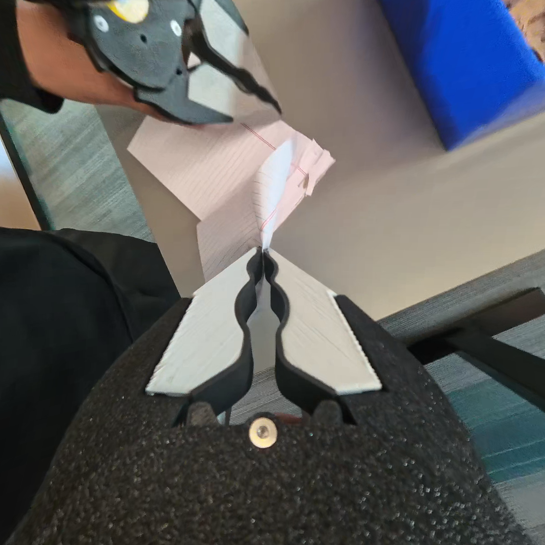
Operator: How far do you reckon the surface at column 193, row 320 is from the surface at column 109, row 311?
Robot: Straight line: 248 mm.
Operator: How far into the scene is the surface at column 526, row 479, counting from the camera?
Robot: It's about 815 mm away.
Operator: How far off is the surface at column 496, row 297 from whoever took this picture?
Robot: Somewhere near 833 mm.
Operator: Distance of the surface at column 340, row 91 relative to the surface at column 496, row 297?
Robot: My estimate is 937 mm.
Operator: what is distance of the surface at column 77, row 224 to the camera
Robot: I'd estimate 1277 mm.
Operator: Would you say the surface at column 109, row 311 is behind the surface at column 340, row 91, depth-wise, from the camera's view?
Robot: yep
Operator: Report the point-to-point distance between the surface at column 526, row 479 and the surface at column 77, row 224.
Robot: roughly 2126 mm
